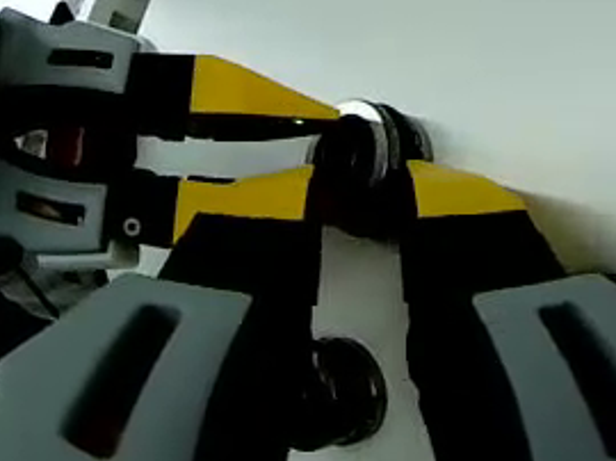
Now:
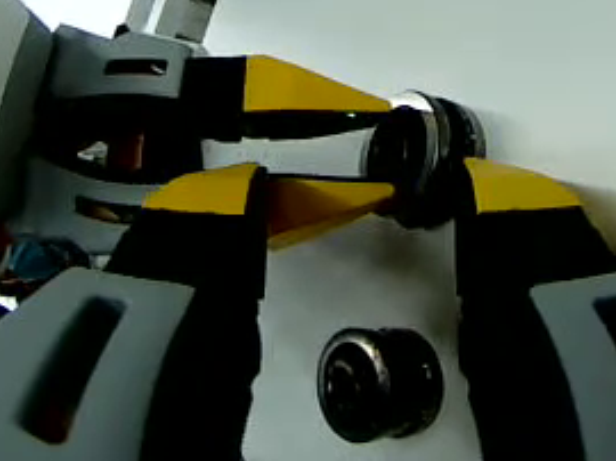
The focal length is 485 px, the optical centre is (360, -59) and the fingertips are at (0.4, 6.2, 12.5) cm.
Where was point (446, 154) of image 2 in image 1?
[394, 166]
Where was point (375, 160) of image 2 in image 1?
[320, 166]
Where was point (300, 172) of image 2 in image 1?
[244, 175]
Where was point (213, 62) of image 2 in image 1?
[160, 59]
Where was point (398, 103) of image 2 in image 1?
[345, 111]
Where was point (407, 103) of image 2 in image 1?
[355, 112]
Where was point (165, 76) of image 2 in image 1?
[111, 70]
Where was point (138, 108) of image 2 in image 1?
[80, 101]
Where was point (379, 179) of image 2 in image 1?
[324, 185]
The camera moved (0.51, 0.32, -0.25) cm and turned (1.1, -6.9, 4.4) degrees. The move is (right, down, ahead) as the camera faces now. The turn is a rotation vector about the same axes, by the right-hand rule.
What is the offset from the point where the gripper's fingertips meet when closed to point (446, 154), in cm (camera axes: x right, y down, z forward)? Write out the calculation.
In image 1: (394, 166)
Lens distortion: too large to triangulate
Depth ≈ 12.6 cm
Right of the camera ≈ 2.4 cm
Down from the camera ≈ 6.0 cm
From the fingertips = (right, down, depth) - fingertips = (2.4, 6.0, 12.6) - (0.4, 6.2, 12.5) = (2.0, -0.2, 0.1) cm
Between the fingers? maybe
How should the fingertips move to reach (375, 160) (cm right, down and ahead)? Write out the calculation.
In image 1: (320, 166)
Lens distortion: too large to triangulate
Depth ≈ 14.3 cm
Right of the camera ≈ 0.5 cm
Down from the camera ≈ 7.0 cm
From the fingertips = (right, down, depth) - fingertips = (0.5, 7.0, 14.3) - (0.4, 6.2, 12.5) = (0.1, 0.8, 1.8) cm
Between the fingers? no
